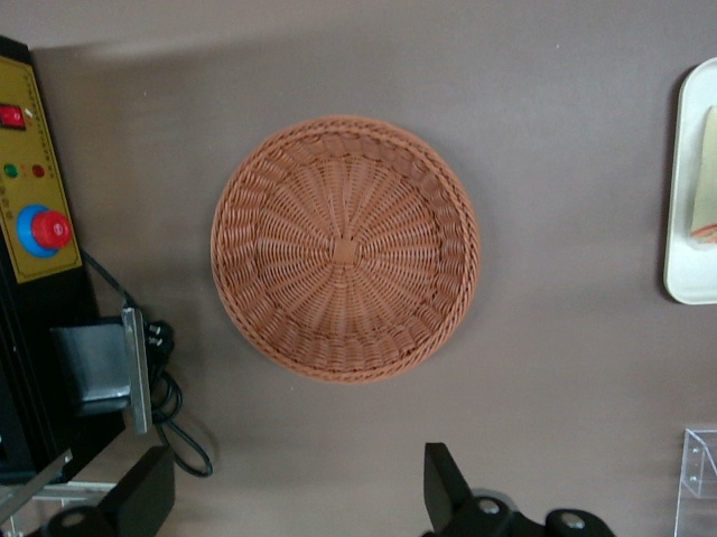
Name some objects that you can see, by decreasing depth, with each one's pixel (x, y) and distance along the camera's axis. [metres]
- round wicker basket: [344, 248]; 0.501 m
- white tray: [690, 273]; 0.497 m
- black yellow control box: [45, 284]; 0.472 m

